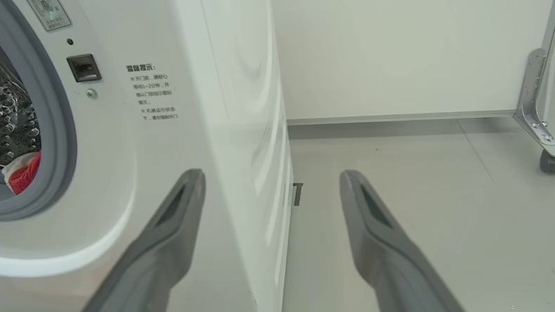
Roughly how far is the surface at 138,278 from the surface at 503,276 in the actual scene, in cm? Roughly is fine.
About 72 centimetres.
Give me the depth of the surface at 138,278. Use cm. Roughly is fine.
About 7 centimetres.
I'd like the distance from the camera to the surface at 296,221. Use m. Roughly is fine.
About 0.79 metres.
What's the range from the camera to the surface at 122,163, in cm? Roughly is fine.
About 31 centimetres.
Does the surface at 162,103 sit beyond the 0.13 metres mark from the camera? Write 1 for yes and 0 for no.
1
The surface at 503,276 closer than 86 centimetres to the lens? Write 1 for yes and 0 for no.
1
